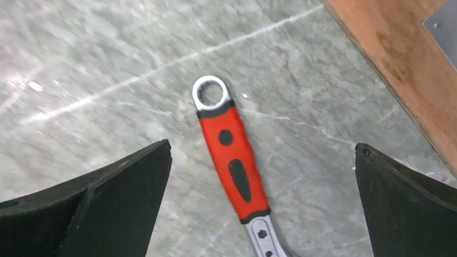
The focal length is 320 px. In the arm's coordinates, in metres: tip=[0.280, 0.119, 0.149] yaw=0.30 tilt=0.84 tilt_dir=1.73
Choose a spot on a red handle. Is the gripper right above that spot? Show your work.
Red handle: at (229, 148)
Spot straight below the gripper: (244, 125)
Gap right in the image ≈ -0.012 m
Gap up in the image ≈ -0.019 m
Image right, in the arm's axes = (cos(yaw), sin(yaw)) = (cos(0.30), sin(0.30)) = (0.955, 0.296)
Image up, in the arm's axes = (-sin(yaw), cos(yaw)) = (-0.296, 0.955)
Move = gap right × image right + gap up × image up = -0.012 × (0.955, 0.296) + (-0.019) × (-0.296, 0.955) = (-0.006, -0.022) m
Goal = tip + move = (0.280, 0.119) + (-0.006, -0.022) = (0.274, 0.097) m
Distance to move = √((-0.006)² + (-0.022)²) = 0.023 m
Lined up (within 0.02 m)? 0.023 ≥ 0.02, so no
